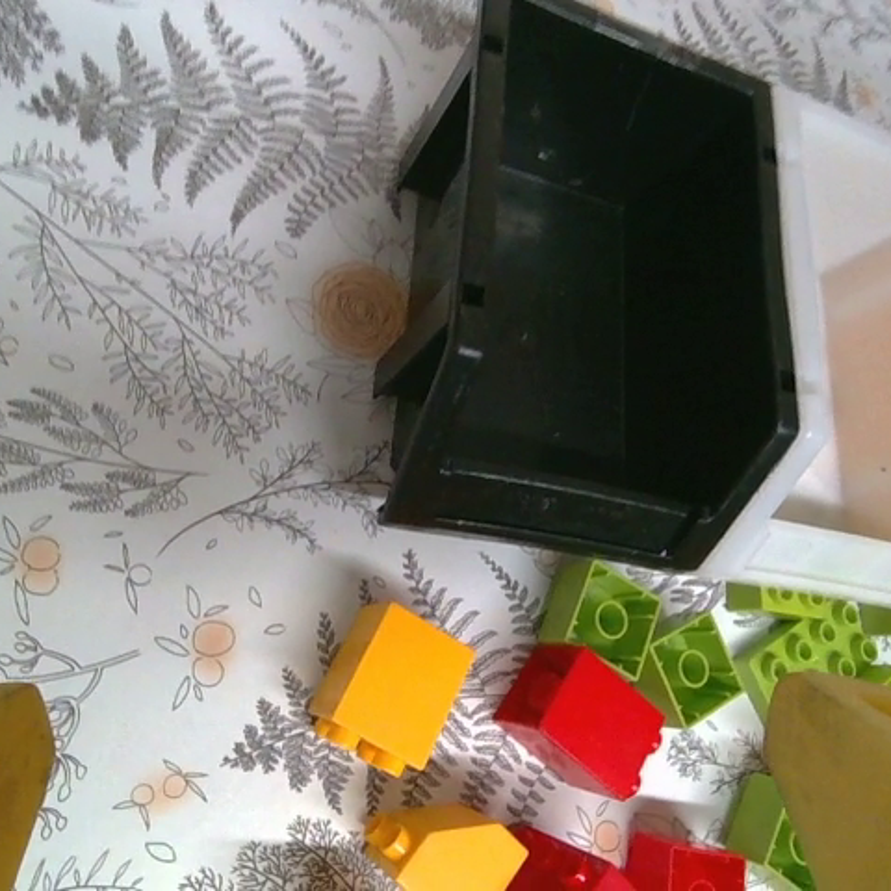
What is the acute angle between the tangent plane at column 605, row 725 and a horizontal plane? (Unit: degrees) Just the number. 0
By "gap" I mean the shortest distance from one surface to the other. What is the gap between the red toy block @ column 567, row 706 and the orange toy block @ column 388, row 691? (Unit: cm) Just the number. 2.8
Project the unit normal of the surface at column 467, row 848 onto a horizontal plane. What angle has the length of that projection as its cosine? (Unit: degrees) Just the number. 90
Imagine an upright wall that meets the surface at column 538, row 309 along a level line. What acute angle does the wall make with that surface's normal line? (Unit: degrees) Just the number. 0
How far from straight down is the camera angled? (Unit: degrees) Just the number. 28
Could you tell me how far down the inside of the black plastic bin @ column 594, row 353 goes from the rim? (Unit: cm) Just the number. 7.6
